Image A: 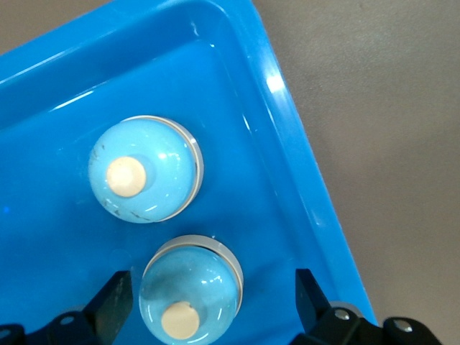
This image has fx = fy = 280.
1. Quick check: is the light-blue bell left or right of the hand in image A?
left
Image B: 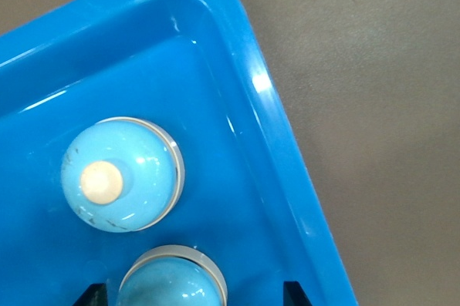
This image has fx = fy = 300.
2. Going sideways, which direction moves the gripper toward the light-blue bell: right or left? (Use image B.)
left
